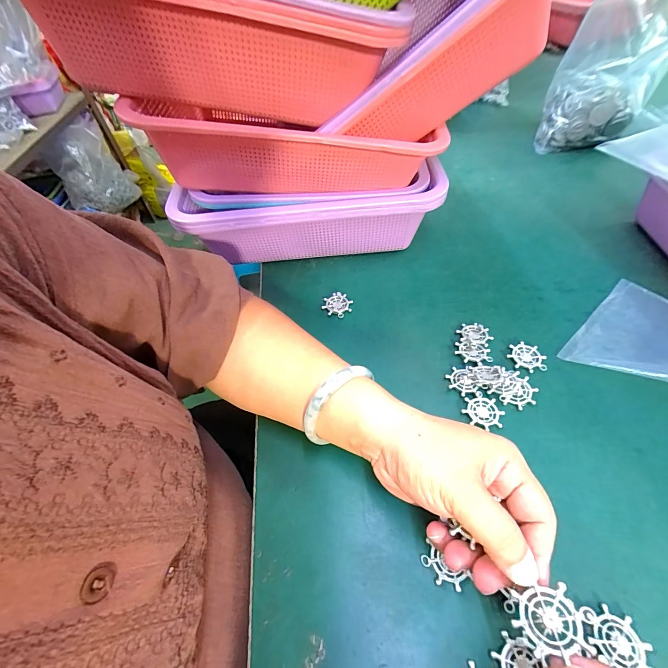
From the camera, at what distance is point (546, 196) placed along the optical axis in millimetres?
490

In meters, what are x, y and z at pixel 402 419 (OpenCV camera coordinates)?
(0.043, 0.054, 0.205)

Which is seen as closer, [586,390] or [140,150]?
[586,390]

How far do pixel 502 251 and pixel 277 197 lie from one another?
290mm

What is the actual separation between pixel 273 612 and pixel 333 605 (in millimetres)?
39

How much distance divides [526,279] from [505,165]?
286 millimetres

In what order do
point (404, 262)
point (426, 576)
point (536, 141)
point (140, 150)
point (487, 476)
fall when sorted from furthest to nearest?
1. point (140, 150)
2. point (536, 141)
3. point (404, 262)
4. point (426, 576)
5. point (487, 476)

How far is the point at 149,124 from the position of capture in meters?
0.263

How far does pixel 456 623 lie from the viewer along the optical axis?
20.0 cm

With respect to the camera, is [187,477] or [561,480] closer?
[187,477]

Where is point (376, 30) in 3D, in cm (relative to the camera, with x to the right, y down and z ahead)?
(3.0, -21.4, 22.8)

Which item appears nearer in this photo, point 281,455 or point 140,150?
point 281,455

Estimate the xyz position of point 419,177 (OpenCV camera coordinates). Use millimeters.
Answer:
(96, -174, 360)

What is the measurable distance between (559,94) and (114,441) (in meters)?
0.813

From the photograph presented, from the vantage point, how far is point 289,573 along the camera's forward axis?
22.0cm

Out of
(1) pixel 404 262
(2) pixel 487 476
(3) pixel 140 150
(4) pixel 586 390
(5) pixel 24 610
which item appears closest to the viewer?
(5) pixel 24 610

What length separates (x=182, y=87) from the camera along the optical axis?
26.7 centimetres

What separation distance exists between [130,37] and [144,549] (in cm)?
32.9

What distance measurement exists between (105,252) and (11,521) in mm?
140

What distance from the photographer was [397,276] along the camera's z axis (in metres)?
0.392

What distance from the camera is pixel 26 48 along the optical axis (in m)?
1.000

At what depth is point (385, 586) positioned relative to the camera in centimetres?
21.3

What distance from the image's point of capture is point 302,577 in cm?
21.9
